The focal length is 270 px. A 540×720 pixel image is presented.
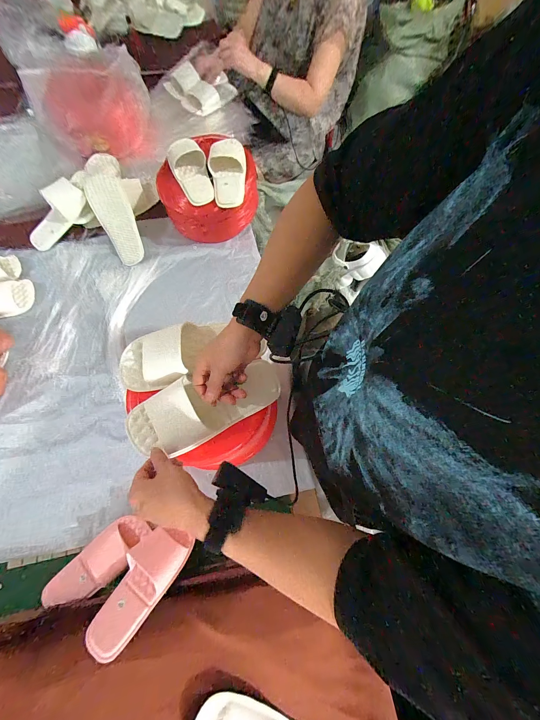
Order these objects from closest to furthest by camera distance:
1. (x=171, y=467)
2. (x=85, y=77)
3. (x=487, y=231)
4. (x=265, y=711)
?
1. (x=487, y=231)
2. (x=171, y=467)
3. (x=265, y=711)
4. (x=85, y=77)

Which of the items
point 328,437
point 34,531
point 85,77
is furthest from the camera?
point 85,77

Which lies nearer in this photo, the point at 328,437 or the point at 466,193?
the point at 466,193

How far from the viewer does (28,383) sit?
2.361ft

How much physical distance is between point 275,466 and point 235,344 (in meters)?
0.407

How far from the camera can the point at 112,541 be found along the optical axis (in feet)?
1.923

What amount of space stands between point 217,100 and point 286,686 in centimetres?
160.5

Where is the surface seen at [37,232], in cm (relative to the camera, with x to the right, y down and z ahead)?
(-73.6, -40.5, 85.9)

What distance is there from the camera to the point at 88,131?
3.222ft

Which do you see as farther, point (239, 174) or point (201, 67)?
point (201, 67)

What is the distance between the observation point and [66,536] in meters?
0.611

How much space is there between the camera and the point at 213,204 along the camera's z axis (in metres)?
0.755

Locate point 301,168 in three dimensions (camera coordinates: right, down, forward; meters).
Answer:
(0.142, -0.870, 1.231)

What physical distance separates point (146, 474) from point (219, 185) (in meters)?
0.741

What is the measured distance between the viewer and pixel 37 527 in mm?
613

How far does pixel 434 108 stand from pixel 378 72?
1.758m

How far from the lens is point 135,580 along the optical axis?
0.535 metres

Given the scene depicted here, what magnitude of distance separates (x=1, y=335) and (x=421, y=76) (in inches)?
93.67

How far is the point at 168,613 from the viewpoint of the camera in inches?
19.99

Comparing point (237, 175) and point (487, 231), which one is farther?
point (237, 175)

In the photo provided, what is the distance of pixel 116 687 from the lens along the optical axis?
1.525 ft

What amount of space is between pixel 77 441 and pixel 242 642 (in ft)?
1.847

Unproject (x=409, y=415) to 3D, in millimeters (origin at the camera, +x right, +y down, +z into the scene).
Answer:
(100, 40, 194)
